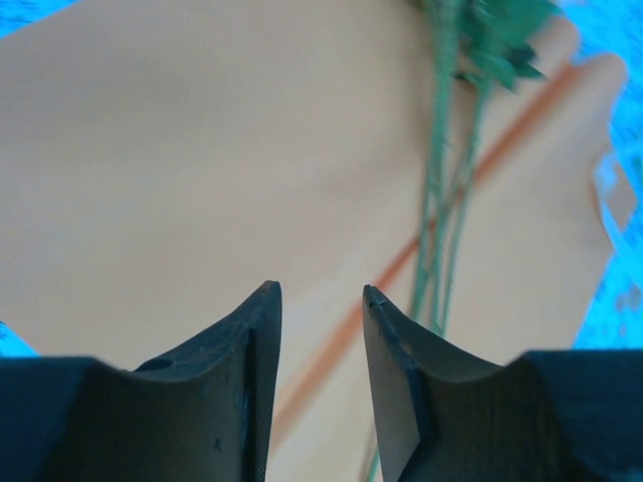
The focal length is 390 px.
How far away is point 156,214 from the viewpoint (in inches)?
9.73

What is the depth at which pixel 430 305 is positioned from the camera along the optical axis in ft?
1.170

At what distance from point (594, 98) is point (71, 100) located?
560 mm

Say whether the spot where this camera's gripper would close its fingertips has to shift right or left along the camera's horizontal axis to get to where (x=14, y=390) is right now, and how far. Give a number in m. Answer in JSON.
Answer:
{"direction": "left", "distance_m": 0.027}

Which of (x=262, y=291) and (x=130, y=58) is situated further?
(x=130, y=58)

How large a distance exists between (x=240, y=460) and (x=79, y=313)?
19.4 cm

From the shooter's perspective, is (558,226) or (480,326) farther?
(558,226)

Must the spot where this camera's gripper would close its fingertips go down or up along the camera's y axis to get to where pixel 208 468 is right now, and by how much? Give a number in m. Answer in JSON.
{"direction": "down", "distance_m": 0.020}

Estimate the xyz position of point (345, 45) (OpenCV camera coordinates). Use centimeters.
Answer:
(2.2, -15.6, 31.1)

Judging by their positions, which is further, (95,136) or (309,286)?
(309,286)

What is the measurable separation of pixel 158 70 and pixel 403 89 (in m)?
0.199

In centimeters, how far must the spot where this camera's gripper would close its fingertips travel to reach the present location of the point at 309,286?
15.1

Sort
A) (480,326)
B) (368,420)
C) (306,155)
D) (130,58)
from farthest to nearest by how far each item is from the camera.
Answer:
(480,326) → (368,420) → (306,155) → (130,58)

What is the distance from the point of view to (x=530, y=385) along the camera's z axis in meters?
0.034

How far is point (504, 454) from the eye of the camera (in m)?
0.040

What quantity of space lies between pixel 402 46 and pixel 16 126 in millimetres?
289

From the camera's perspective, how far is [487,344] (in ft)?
1.296

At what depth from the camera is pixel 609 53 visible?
499mm

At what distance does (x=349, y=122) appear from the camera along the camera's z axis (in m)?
0.314

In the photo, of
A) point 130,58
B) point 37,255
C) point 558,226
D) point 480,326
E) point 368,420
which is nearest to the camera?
point 37,255

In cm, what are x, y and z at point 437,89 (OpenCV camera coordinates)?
(11.0, -13.9, 35.8)

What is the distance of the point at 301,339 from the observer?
296 millimetres

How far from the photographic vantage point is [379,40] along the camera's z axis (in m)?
0.327

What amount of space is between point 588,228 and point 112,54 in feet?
1.735

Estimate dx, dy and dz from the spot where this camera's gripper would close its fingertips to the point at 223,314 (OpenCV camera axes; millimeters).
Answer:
(-65, 31, 119)

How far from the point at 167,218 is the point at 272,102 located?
0.366 feet

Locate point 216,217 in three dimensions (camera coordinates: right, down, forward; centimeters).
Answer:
(-6.8, -1.6, 26.5)
